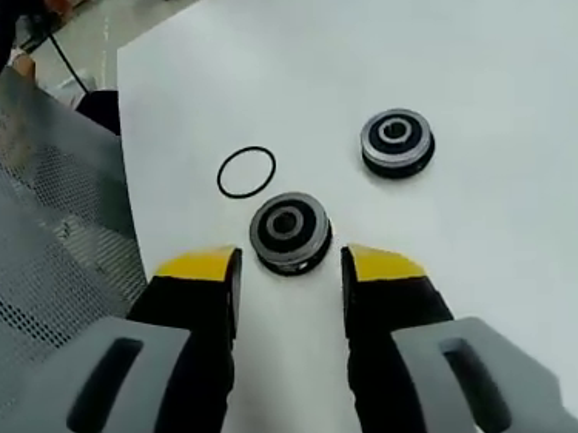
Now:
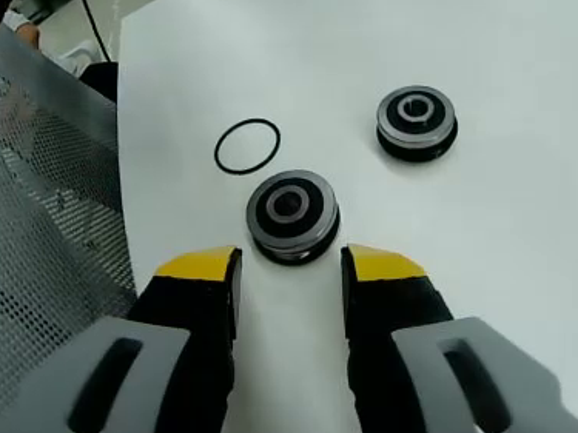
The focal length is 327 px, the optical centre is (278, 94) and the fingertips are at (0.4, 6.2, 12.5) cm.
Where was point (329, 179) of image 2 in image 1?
[320, 199]
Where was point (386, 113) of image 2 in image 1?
[368, 136]
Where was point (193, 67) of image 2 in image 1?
[190, 98]
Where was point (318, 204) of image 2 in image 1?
[311, 221]
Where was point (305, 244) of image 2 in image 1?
[302, 256]
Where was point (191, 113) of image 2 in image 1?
[192, 142]
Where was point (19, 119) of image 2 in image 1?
[22, 152]
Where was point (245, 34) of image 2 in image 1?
[237, 65]
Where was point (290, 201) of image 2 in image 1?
[287, 220]
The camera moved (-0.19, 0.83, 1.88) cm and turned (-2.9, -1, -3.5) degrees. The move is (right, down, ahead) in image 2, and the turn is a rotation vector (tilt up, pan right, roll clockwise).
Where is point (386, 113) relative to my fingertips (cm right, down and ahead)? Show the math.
In image 1: (368, 136)
Lens distortion: small
With the camera's turn undone = (368, 136) rotated by (2.9, 1, 3.5) degrees = (371, 125)
Shift in x = 371 - 386 = -15 px
Pixels from centre = 371 - 278 = 93 px
Depth = (focal length * move right - pixels from centre * move ahead) / shift = (327 * (-0.19) - 93 * 1.88) / (-15) = (-62.13 - 174.84) / (-15) = -236.97 / (-15) = 15.8 cm
Right of the camera: about 5.4 cm
Down from the camera: about 0.9 cm
From the fingertips = (right, down, depth) - fingertips = (5.4, 0.9, 15.8) - (0.4, 6.2, 12.5) = (5.0, -5.3, 3.3) cm
Is that point where the fingertips would close? no
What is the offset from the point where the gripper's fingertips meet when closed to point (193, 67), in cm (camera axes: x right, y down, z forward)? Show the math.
In image 1: (190, 98)
Lens distortion: small
With the camera's turn undone = (190, 98) rotated by (2.9, 1, 3.5) degrees = (196, 76)
Shift in y = 76 - 67 = 9 px, too small to triangulate
Depth: about 29.9 cm
Right of the camera: about -8.0 cm
Down from the camera: about -2.6 cm
From the fingertips = (right, down, depth) - fingertips = (-8.0, -2.6, 29.9) - (0.4, 6.2, 12.5) = (-8.4, -8.8, 17.4) cm
Is that point where the fingertips would close? no
